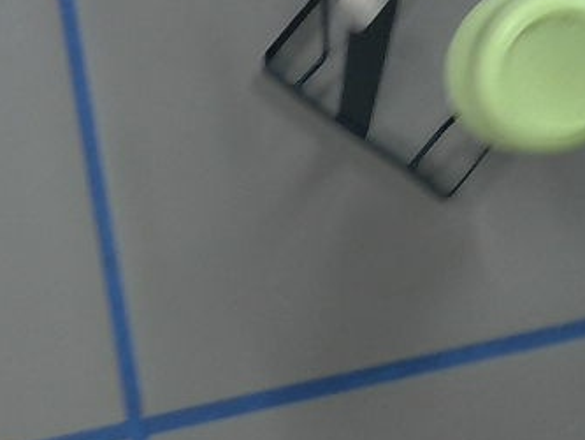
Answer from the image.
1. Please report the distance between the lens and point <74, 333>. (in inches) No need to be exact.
~18 inches
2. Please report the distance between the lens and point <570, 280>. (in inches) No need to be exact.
~18 inches
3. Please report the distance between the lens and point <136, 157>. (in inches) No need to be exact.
~18 inches
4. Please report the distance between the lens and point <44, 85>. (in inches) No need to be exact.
~19 inches
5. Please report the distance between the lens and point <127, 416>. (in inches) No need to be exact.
~17 inches
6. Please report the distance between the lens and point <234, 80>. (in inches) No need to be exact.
~19 inches
